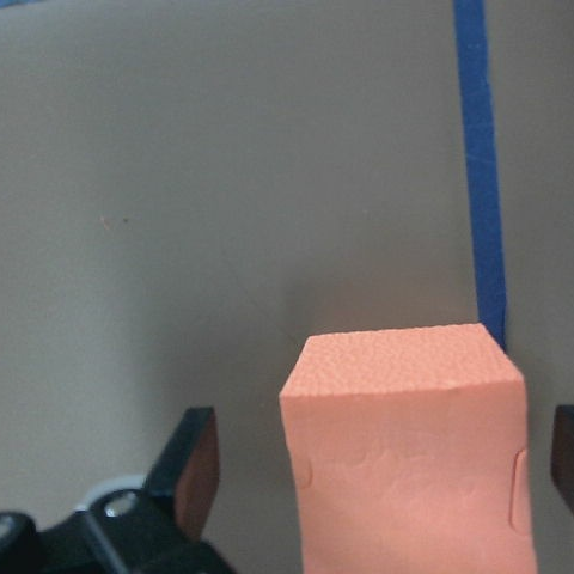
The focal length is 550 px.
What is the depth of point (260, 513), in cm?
20.1
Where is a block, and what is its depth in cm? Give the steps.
Location: (407, 425)
Endpoints: (291, 461), (525, 447)
Size in pixels = √((525 - 291)² + (461 - 447)²) = 234 px
Real size ≈ 5.4 cm
Depth = focal length × real size / size in pixels = 550 × 5.4 / 234 = 12.7 cm
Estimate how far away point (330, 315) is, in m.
0.19
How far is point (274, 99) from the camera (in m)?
0.18
